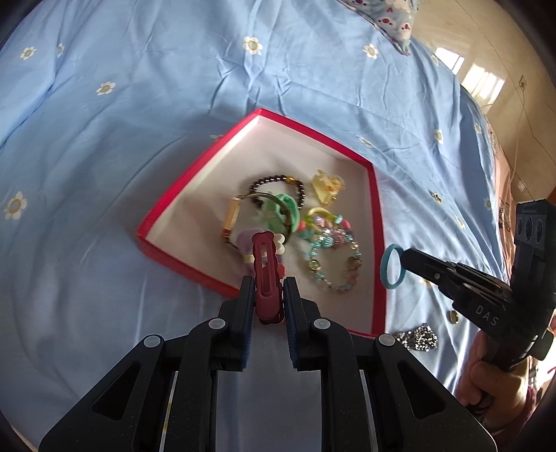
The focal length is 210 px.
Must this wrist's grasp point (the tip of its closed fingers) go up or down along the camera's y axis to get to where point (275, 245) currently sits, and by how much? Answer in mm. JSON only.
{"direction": "up", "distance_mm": 24}

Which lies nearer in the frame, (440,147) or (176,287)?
(176,287)

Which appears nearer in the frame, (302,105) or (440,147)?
(302,105)

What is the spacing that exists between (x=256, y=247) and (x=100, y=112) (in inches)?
14.81

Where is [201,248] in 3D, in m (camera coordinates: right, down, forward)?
(-0.055, 0.016, 0.170)

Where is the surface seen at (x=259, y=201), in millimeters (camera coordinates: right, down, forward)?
(-9, -28, 218)

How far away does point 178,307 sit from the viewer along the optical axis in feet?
0.457

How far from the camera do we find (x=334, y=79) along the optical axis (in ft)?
1.313

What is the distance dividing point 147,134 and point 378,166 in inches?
15.60

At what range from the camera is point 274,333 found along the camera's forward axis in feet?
0.492

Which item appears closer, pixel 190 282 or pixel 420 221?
pixel 190 282

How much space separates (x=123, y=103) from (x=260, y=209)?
336 millimetres

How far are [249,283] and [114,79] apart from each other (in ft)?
1.673

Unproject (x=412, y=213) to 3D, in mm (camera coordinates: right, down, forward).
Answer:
(251, -27, 312)

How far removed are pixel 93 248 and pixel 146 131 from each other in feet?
0.641

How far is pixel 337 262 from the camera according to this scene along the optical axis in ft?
0.676

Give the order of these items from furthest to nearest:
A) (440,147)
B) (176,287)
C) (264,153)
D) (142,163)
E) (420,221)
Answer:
1. (440,147)
2. (420,221)
3. (264,153)
4. (142,163)
5. (176,287)

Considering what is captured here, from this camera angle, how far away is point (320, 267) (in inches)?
7.68

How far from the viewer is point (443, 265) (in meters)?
0.129

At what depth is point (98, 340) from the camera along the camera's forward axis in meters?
0.104

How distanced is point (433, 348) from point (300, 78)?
0.535 meters

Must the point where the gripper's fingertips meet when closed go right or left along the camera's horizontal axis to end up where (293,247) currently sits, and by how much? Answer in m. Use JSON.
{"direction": "right", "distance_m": 0.024}

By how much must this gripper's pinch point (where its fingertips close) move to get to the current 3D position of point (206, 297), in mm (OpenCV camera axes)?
(-46, 16, 20)

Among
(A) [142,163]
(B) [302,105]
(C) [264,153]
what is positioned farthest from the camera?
(B) [302,105]

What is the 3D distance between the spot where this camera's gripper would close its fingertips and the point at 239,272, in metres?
0.045

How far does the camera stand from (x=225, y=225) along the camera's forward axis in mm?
170

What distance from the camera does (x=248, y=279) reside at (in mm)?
116
